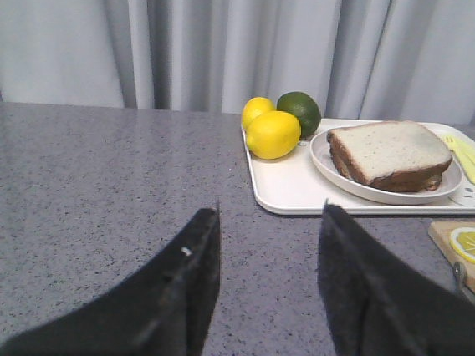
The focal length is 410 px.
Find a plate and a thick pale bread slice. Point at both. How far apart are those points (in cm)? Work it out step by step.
Plate: at (452, 176), depth ≈ 54.5 cm
Thick pale bread slice: at (395, 155), depth ≈ 50.8 cm
Gap in the image plane ≈ 9.2 cm
Depth gap = 54.5 − 50.8 = 3.7 cm
Distance = √(gap in the image plane² + depth gap²) = √(9.2² + 3.7²) = 9.9 cm
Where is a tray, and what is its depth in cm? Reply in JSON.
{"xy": [290, 186], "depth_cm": 51.1}
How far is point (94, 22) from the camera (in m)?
0.623
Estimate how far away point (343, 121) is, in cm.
72.1
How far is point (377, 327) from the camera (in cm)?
7.3
